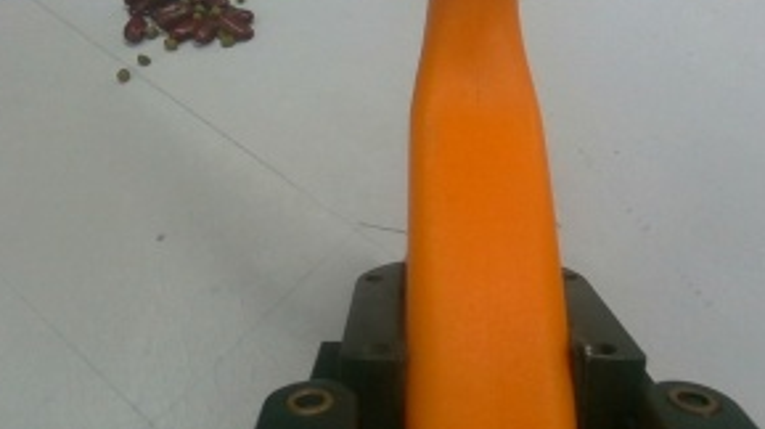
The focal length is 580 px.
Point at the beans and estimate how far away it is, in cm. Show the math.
Location: (183, 14)
Edge pixels: (128, 11), (250, 11)
Span in pixels = 250 - 128 = 122 px
Real span ≈ 5.4 cm
Depth = focal length * real span / span in pixels = 580 * 5.4 / 122 = 25.7 cm
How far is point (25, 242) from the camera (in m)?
0.20
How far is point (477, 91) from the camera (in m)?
0.10
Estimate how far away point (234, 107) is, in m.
0.23
